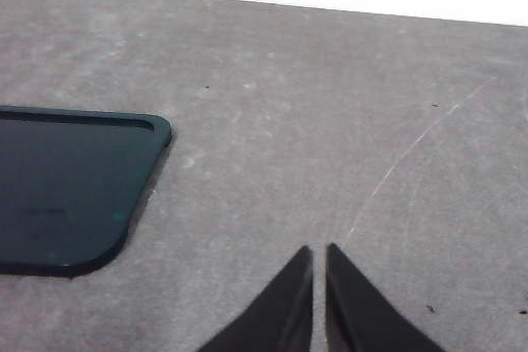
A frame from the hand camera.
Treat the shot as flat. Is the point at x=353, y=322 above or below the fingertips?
In the shot, the point at x=353, y=322 is below the fingertips.

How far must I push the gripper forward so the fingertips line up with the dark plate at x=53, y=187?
The fingertips would draw level with the dark plate at x=53, y=187 after a forward move of 16.9 cm.

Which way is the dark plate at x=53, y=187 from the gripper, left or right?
The dark plate at x=53, y=187 lies to the gripper's left.

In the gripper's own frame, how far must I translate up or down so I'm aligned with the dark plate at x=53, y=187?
In gripper coordinates, the vertical correction needed to align with the dark plate at x=53, y=187 is 6.0 cm down.

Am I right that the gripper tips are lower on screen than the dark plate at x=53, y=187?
Yes.

